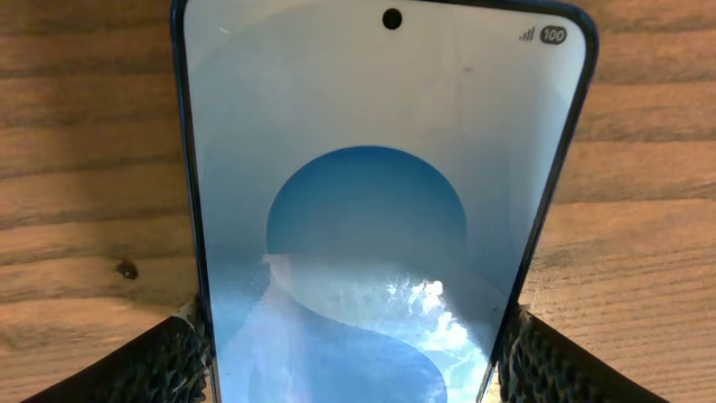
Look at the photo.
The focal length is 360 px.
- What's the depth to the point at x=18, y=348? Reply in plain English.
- Along the camera's viewing axis, the point at x=18, y=348 is 0.099 m out.
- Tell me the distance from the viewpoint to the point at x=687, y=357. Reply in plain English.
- In camera coordinates, the point at x=687, y=357 has a depth of 0.113 m.
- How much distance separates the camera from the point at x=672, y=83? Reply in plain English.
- The depth of the point at x=672, y=83 is 0.078 m.
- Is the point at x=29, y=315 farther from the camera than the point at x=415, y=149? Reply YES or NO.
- YES
